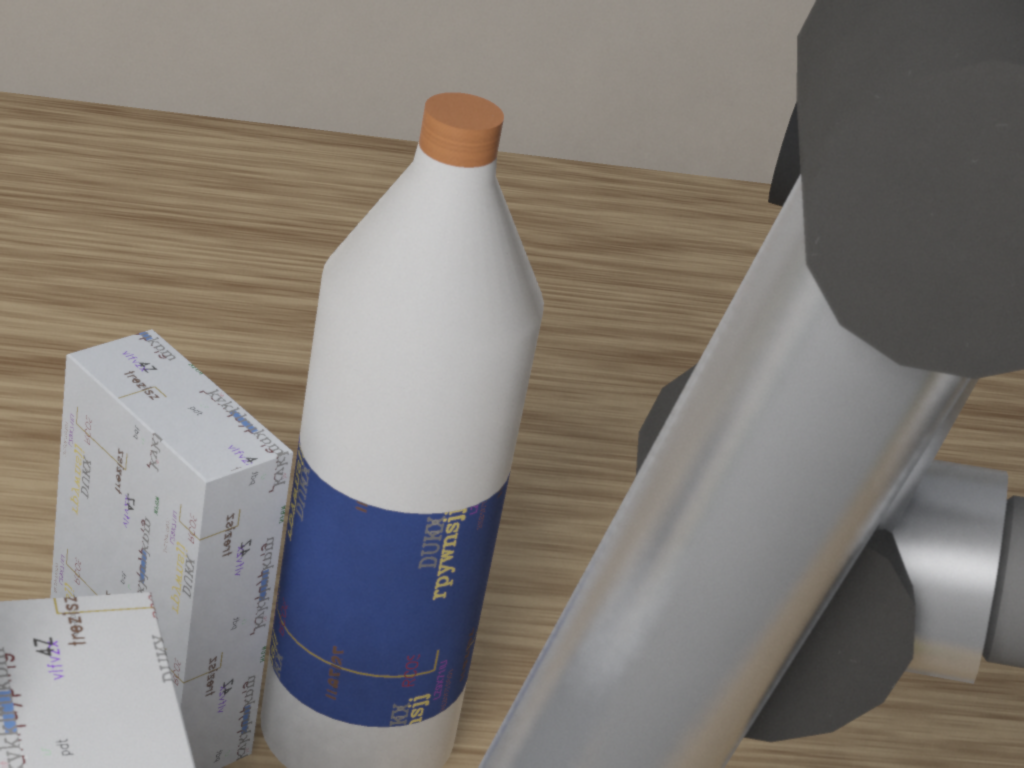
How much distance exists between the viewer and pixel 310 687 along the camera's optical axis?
3.027 feet

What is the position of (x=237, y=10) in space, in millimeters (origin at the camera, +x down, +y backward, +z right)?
(-240, -1402, -177)

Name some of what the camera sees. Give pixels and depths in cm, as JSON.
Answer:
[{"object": "bottle", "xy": [403, 459], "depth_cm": 84.8}]

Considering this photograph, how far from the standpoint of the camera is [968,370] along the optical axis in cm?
55.1

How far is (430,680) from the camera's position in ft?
3.020

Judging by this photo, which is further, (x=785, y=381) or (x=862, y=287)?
(x=785, y=381)

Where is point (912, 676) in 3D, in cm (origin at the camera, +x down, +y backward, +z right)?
(14.5, -107.8, 19.8)

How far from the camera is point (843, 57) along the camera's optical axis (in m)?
0.548

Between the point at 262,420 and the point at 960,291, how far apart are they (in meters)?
0.675

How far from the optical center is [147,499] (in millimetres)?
877

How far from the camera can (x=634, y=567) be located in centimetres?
62.8

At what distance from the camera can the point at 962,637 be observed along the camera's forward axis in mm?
656

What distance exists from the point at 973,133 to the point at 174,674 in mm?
491

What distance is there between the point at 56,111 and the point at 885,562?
90.5cm

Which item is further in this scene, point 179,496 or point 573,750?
point 179,496

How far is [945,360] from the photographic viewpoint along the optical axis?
1.803 feet

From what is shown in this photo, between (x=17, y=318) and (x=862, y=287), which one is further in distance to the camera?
(x=17, y=318)

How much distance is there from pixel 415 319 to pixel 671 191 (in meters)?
0.670
